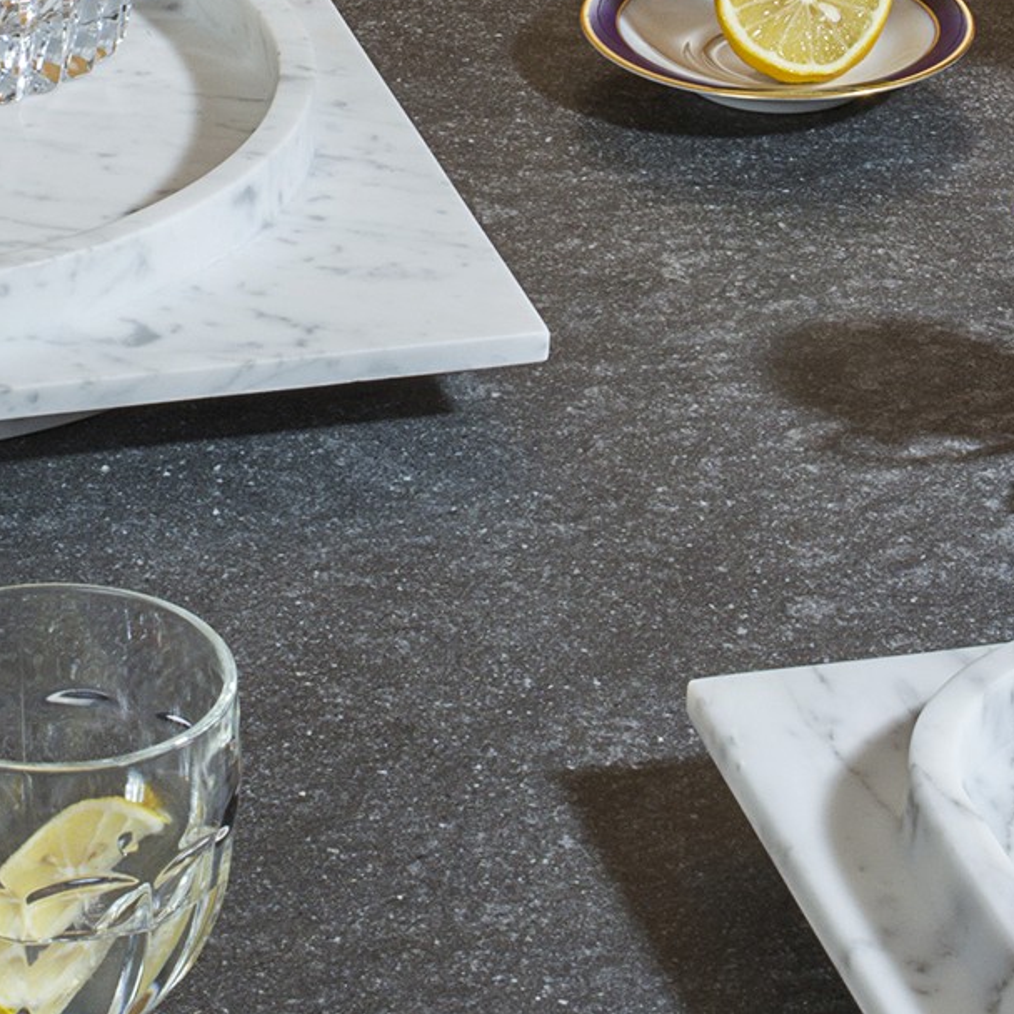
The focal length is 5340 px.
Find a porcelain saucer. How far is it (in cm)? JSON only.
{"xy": [709, 65], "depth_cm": 170.7}
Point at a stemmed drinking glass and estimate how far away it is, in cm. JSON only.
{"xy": [55, 879], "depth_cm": 121.7}
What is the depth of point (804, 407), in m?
1.531
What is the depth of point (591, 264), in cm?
160.8
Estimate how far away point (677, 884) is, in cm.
133.5
